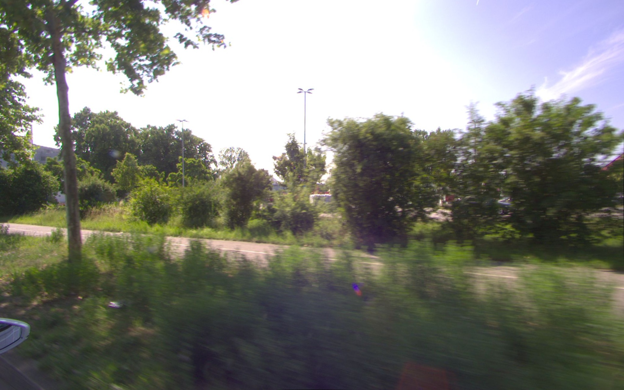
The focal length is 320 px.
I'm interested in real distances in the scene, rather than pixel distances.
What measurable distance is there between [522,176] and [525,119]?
1.64 m

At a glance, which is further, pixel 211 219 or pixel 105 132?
pixel 105 132

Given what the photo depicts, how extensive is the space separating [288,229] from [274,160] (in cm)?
1065

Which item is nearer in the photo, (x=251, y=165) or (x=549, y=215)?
(x=549, y=215)

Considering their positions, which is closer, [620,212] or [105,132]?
[620,212]

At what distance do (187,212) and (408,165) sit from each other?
1156 cm

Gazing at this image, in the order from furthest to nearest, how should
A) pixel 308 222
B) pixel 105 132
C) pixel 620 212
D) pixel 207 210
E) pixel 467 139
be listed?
pixel 105 132 → pixel 207 210 → pixel 308 222 → pixel 467 139 → pixel 620 212

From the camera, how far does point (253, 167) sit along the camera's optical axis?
1416 cm

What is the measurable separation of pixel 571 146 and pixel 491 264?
4.10m

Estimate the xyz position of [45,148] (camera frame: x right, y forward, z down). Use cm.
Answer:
(-1341, 1600, -256)

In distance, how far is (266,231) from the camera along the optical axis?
40.5 ft

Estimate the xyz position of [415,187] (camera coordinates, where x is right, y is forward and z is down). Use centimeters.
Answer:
(322, 1001, -40)

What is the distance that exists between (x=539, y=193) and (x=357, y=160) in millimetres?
4762

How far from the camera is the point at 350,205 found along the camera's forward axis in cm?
929

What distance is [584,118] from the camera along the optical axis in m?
7.52

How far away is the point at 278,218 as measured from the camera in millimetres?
12933

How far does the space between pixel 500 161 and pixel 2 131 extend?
20658 millimetres

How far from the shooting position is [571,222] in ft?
29.4

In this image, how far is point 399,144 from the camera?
9.34 metres

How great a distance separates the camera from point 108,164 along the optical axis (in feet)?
222

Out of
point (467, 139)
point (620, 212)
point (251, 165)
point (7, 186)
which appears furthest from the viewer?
point (7, 186)

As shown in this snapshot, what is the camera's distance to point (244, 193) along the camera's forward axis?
45.1ft

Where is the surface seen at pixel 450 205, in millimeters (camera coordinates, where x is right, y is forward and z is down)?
(4028, 9268, 133)
